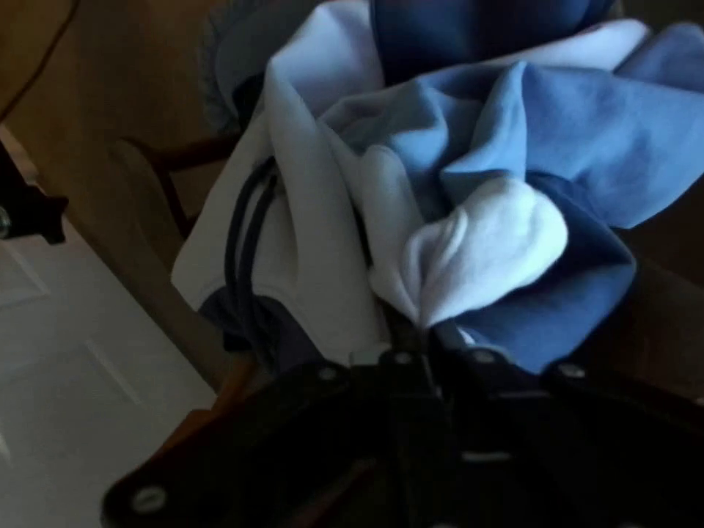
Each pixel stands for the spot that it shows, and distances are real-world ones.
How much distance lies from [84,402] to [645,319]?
3.746 ft

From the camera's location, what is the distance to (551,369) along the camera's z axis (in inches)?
4.93

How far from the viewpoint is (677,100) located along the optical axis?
36.8 centimetres

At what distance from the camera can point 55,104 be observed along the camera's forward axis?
1.504 m

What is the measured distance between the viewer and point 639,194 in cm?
40.5

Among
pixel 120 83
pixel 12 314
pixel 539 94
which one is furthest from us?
pixel 120 83

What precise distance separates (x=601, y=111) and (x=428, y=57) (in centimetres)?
13.9

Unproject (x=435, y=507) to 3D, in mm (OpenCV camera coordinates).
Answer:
(11, 33, 75)

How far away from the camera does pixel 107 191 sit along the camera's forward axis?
4.867 feet

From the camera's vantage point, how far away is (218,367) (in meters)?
1.483

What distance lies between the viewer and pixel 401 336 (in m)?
0.144

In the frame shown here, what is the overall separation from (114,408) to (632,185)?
1150 millimetres

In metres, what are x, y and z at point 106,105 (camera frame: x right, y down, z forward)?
(-0.673, -0.436, 1.439)

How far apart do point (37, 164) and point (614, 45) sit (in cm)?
163.1

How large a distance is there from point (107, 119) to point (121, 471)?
3.031ft

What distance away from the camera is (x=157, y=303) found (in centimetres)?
150.0

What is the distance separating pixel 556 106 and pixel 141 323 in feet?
4.354

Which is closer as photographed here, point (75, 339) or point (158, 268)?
point (75, 339)

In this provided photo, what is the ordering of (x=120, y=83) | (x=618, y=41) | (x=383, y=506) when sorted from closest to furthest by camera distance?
(x=383, y=506)
(x=618, y=41)
(x=120, y=83)

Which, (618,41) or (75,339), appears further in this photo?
(75,339)

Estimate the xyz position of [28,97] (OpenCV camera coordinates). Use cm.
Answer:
(-95.5, -49.2, 153.7)

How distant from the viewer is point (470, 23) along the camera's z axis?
0.431 meters

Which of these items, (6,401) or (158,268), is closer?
(6,401)
